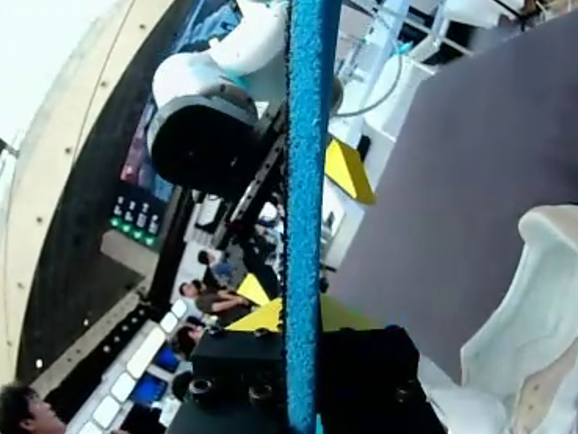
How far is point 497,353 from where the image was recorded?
0.628 ft

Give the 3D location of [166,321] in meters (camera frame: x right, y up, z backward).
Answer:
(-2.969, -2.633, -7.473)

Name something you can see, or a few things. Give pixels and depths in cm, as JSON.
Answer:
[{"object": "insole", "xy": [306, 99], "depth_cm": 5.2}]

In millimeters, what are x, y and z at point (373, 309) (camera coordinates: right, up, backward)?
(172, -195, -656)

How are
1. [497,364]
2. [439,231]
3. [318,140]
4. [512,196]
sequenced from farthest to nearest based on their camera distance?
1. [439,231]
2. [512,196]
3. [497,364]
4. [318,140]

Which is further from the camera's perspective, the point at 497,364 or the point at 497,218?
the point at 497,218

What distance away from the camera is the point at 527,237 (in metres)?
0.185

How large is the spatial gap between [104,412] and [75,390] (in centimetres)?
74.9

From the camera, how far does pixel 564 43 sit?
0.923 feet

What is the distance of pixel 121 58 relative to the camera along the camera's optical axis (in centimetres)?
522.8

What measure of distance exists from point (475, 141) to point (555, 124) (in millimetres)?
198

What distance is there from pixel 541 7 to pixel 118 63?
6458 millimetres

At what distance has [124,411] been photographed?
537.0 centimetres

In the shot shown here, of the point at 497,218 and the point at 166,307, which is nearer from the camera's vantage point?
the point at 497,218

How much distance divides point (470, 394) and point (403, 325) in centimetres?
40.8

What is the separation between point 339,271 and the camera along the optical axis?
1035 millimetres

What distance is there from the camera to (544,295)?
0.193 metres

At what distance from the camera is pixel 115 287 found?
7503mm
